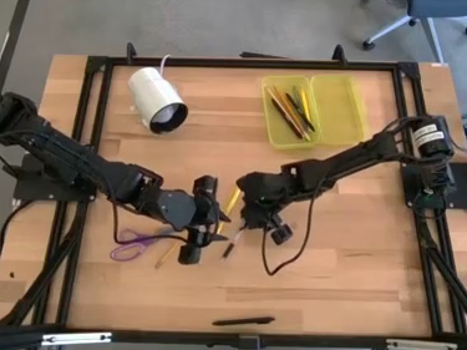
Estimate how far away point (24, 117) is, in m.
0.73
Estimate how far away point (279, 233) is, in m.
0.92
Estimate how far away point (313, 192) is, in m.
0.82
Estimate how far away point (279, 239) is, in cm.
91.5
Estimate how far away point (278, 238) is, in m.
0.92
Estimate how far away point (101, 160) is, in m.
0.71
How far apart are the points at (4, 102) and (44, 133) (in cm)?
9.8
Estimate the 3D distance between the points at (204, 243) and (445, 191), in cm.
56.5
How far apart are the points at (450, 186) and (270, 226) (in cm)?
42.6
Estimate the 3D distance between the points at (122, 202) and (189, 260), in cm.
17.2
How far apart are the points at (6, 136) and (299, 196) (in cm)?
55.3
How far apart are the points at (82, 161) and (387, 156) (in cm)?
53.7
